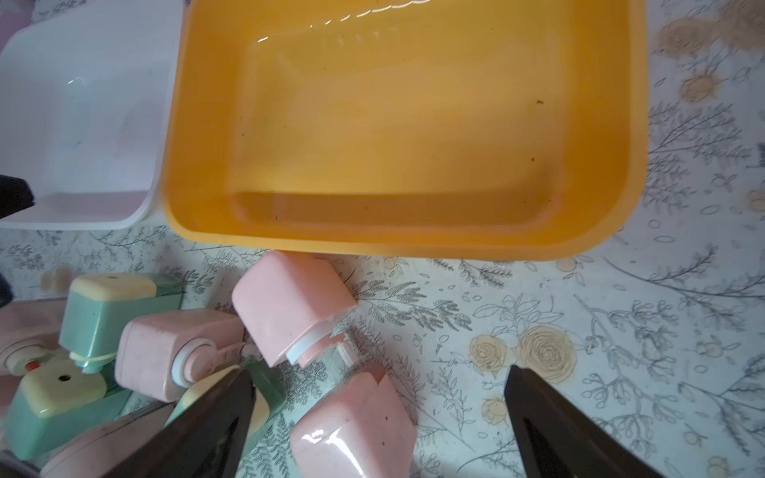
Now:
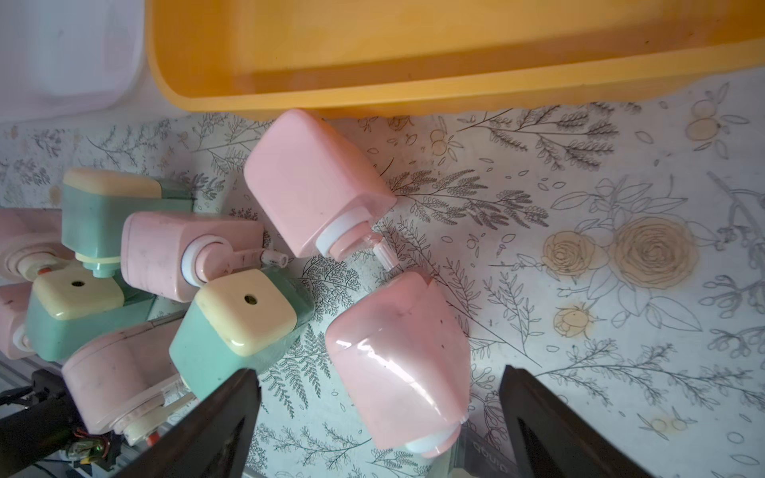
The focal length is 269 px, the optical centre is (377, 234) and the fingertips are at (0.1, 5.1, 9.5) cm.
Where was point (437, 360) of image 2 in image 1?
[377, 457]
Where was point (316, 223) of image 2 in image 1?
[286, 342]
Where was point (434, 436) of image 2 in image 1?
out of view
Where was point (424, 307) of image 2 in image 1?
[370, 408]
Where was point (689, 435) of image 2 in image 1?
out of view
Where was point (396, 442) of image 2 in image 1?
out of view
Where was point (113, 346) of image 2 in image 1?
[94, 444]
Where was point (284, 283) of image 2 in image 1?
[260, 376]
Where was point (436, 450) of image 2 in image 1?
out of view
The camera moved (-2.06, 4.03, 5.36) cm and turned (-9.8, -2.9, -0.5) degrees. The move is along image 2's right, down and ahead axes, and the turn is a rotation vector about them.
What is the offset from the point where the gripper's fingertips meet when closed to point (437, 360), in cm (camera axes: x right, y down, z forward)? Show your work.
In image 1: (377, 457)
Lens distortion: small
With the camera's turn undone = (377, 457) rotated by (9.8, 2.9, 0.5) degrees = (388, 389)
Parallax in x = 388 - 437 = -49 px
Pixels from centre = 388 - 377 = 11 px
Depth = (focal length × move right - pixels from centre × move ahead) / parallax = (269 × (-2.06) - 11 × 5.36) / (-49) = (-554.14 - 58.96) / (-49) = -613.1 / (-49) = 12.5 cm
Right of the camera ≈ 2.8 cm
Down from the camera ≈ 5.5 cm
Offset = (right, down, depth) - fingertips = (2.8, 5.5, 12.5) - (0.1, 5.1, 9.5) = (2.7, 0.4, 3.0) cm
Between the fingers? no
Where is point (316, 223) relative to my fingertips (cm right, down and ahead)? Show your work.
In image 1: (286, 342)
Lens distortion: small, but non-square pixels can throw off triangulation
Estimated depth ≈ 14.1 cm
Right of the camera = (x - centre x) × depth / focal length = (316 - 377) × 14.1 / 269 = -3.2 cm
Down from the camera = (y - centre y) × depth / focal length = (223 - 234) × 14.1 / 269 = -0.6 cm
Offset = (right, down, depth) - fingertips = (-3.2, -0.6, 14.1) - (0.1, 5.1, 9.5) = (-3.3, -5.7, 4.6) cm
Between the fingers? no
